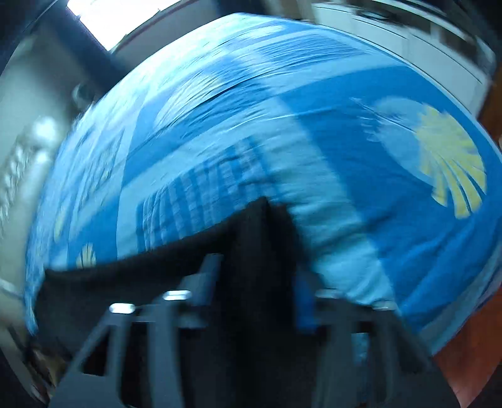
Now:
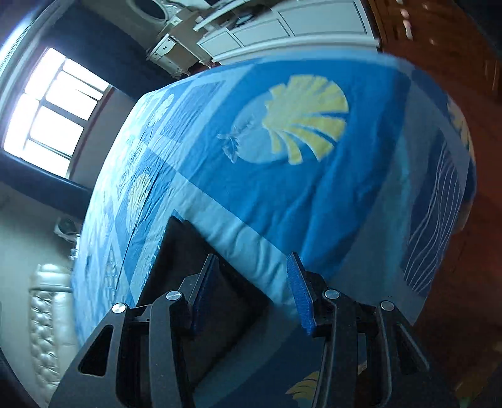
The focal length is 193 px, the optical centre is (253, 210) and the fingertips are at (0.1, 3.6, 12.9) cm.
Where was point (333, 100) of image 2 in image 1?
[477, 171]
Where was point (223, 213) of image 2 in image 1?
[337, 192]
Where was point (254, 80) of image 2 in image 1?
[406, 81]
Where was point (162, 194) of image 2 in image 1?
[236, 108]
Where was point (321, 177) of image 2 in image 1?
[452, 236]
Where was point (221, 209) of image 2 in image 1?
[335, 184]
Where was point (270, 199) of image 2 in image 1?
[403, 220]
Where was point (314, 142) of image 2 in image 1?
[457, 196]
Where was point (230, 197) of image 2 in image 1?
[353, 177]
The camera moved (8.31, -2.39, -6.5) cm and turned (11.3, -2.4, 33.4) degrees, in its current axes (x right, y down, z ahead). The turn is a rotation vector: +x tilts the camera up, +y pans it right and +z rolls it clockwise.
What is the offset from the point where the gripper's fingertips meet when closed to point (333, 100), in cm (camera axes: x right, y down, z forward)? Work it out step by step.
Match in image 1: (477, 171)
Lens distortion: too large to triangulate
Depth ≈ 15.2 cm
Right of the camera ≈ 7.7 cm
Down from the camera ≈ -10.6 cm
From the fingertips = (right, down, depth) - fingertips = (7.7, -10.6, 15.2) - (0.1, 3.6, 12.9) = (7.6, -14.2, 2.3) cm
Would closing now pinch that exact spot? no
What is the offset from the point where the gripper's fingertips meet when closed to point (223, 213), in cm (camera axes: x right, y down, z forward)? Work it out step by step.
Match in image 1: (337, 192)
Lens distortion: small
Without the rotation = (337, 192) rotated by (-11.3, 2.4, -33.4) degrees = (331, 183)
Shift in x = 331 - 223 = 108 px
Pixels from centre = 331 - 253 = 78 px
Depth = (focal length * move right - pixels from centre * move ahead) / shift = (193 * 8.31 - 78 * (-6.5)) / 108 = (1603.83 - (-507)) / 108 = 2110.83 / 108 = 19.5 cm
Right of the camera = (x - centre x) * depth / focal length = (223 - 253) * 19.5 / 193 = -3.0 cm
Down from the camera = (y - centre y) * depth / focal length = (213 - 210) * 19.5 / 193 = 0.3 cm
From the fingertips = (right, down, depth) - fingertips = (-3.0, 0.3, 19.5) - (0.1, 3.6, 12.9) = (-3.1, -3.3, 6.6) cm
Would closing now pinch that exact spot? no
